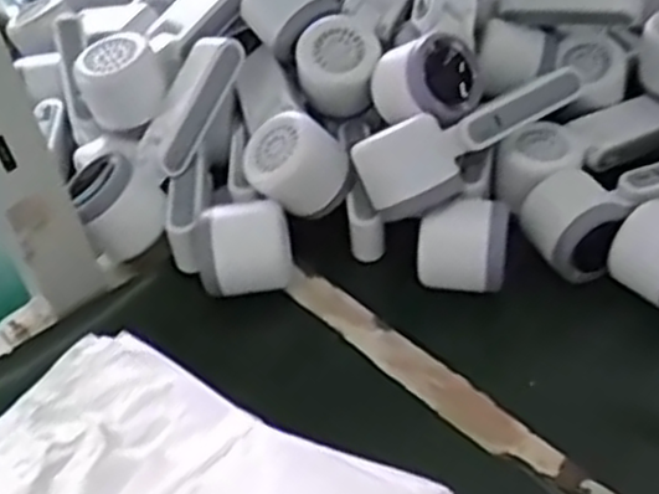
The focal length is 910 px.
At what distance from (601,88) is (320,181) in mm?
228

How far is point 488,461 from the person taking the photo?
51.1cm

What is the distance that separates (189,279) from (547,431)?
9.79 inches

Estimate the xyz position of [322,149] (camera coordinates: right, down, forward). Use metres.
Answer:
(-0.005, -0.062, 0.579)

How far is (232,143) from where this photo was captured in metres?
0.66

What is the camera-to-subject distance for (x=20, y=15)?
81.1 centimetres

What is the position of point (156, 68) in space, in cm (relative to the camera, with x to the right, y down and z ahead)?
(-12.1, -12.5, 64.2)

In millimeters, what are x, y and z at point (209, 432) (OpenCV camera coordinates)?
(-62, 95, 474)

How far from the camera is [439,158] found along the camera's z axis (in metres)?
0.58

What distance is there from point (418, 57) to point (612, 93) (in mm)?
175

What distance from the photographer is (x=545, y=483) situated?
0.49m

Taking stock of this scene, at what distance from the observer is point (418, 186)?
57.6cm

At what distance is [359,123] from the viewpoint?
650 millimetres

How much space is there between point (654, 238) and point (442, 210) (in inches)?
5.25

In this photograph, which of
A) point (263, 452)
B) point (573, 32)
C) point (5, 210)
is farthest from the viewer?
point (573, 32)

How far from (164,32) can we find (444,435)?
1.170ft

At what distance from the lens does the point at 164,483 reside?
0.45 m

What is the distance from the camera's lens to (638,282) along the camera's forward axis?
562 mm

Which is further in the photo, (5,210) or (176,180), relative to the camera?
(176,180)

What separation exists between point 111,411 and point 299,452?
10.1 centimetres

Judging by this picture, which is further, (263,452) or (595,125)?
(595,125)

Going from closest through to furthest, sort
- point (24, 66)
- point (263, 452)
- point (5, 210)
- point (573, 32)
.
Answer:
point (263, 452) < point (5, 210) < point (573, 32) < point (24, 66)

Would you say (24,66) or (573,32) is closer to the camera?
(573,32)
